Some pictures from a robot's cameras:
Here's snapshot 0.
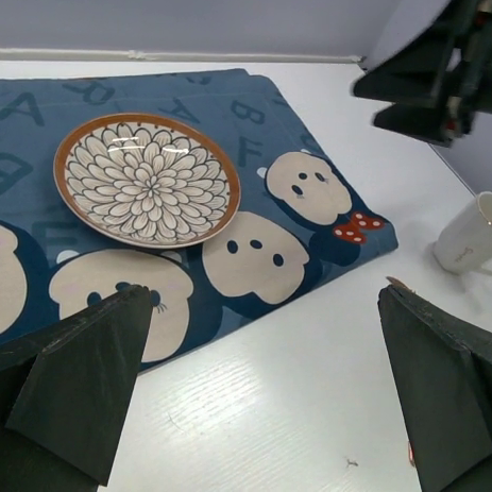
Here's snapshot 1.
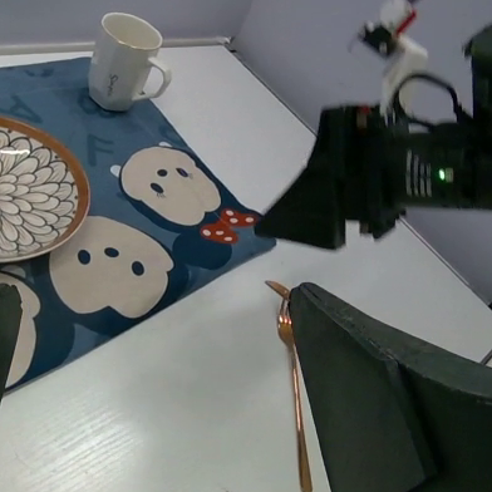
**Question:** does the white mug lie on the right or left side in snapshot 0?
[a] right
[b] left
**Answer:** a

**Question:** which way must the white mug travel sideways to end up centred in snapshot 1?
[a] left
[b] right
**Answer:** b

